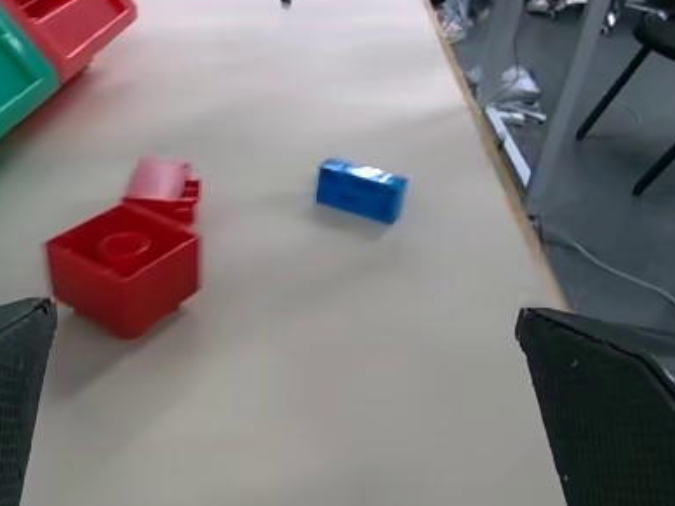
true width of the small blue block at [366, 192] (centimetres) = 1.7
true width of the red block at [126, 266] (centimetres) = 3.9
the red block at [126, 266] to the small blue block at [366, 192] straight line (centimetres) = 10.4
longest side of the small blue block at [366, 192] (centimetres) = 3.3
